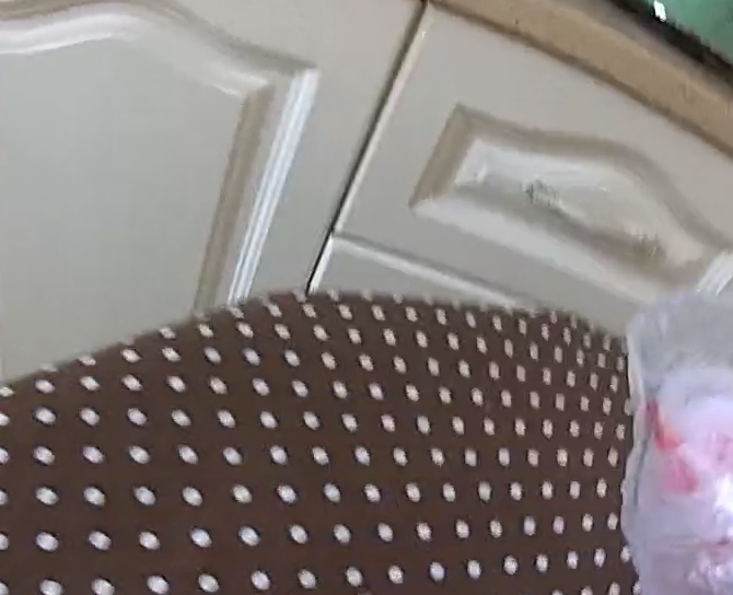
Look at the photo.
Of point (x=623, y=300) and point (x=118, y=88), the one sitting further away is point (x=623, y=300).
Of point (x=498, y=339) and point (x=548, y=454), the one sitting further away is point (x=498, y=339).
Of point (x=571, y=143) and point (x=104, y=479), the one sitting further away is point (x=571, y=143).
Point (x=446, y=587) appears at a camera distance of 15.6 cm.
In the real scene, point (x=571, y=143) and point (x=118, y=88) are separated by 34.7 cm, point to point.
The distance separating point (x=498, y=339) and point (x=446, y=587) is roughly 10.7 cm.
